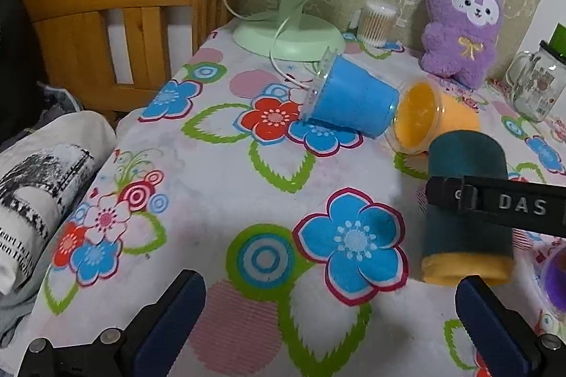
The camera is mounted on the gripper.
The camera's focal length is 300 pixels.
1. Moving the center of a region of interest from the purple plush over to the blue cup near [345, 97], is the horizontal move to the right or left?
A) left
B) right
A
2. If the picture were gradually cropped from its left side, which of the purple plush or the blue cup near [345, 97] would survive longer?
A) the purple plush
B) the blue cup
A
3. If two balls were rolled at equal speed straight from the camera, one to the blue cup near [345, 97] and one to the purple plush, which object would be hit later, the blue cup near [345, 97] or the purple plush?
A) the purple plush
B) the blue cup
A
4. A robot reported the blue cup near [345, 97] as the more distant object compared with the purple plush. Was that report accurate?
A) yes
B) no
B
